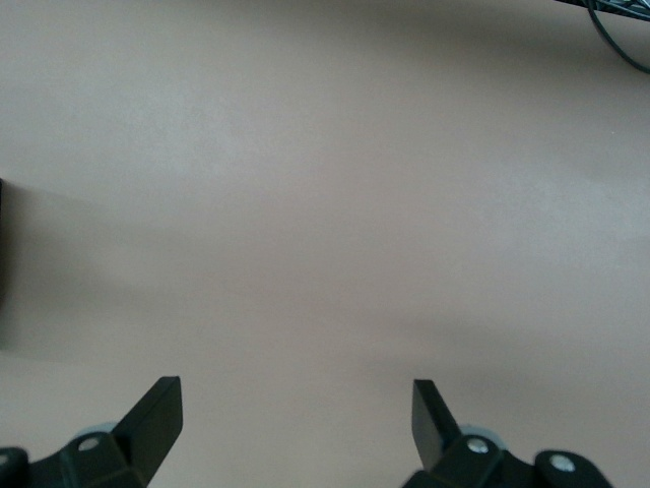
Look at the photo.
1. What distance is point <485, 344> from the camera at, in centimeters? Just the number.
57.9
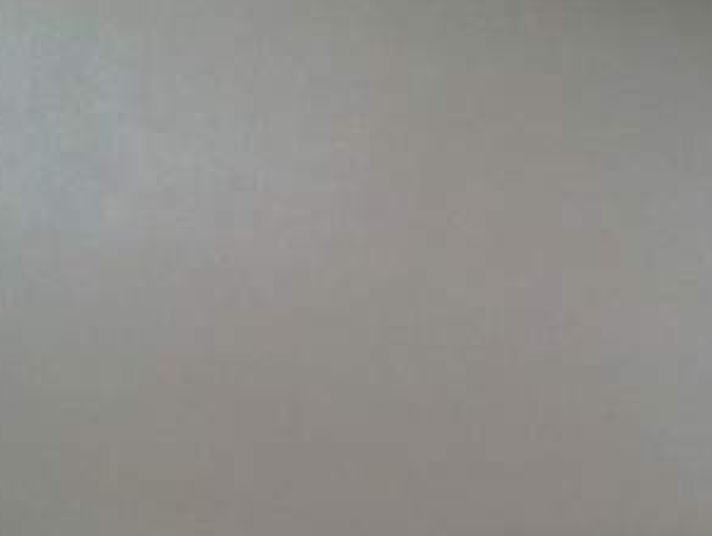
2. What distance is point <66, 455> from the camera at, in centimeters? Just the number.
57.6
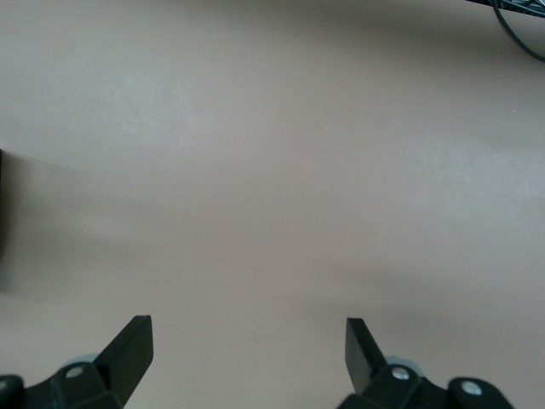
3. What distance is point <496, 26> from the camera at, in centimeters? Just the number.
53.8
